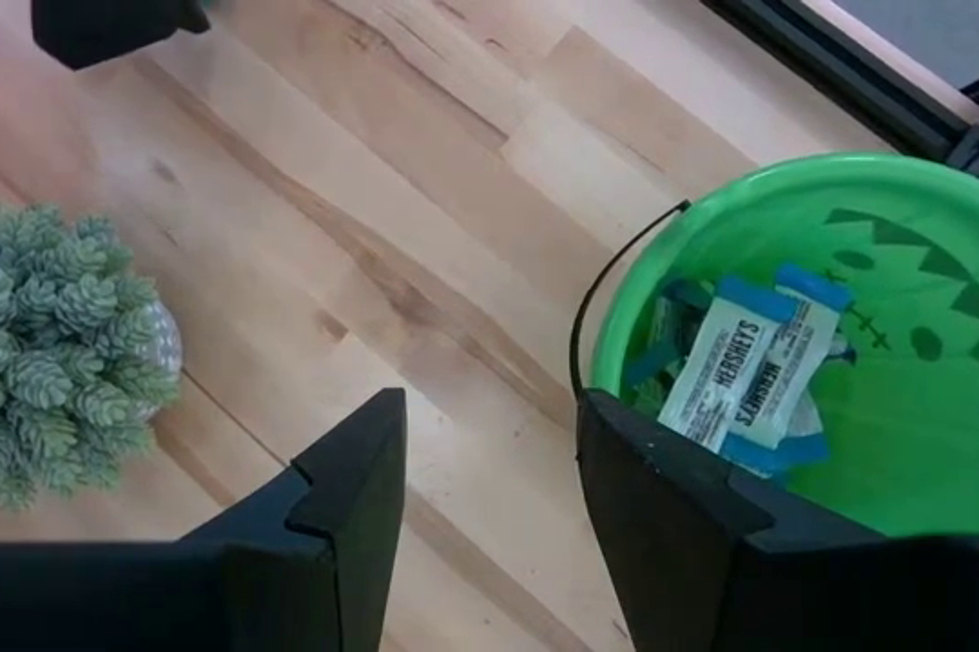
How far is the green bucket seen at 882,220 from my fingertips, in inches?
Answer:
I estimate 7.6in.
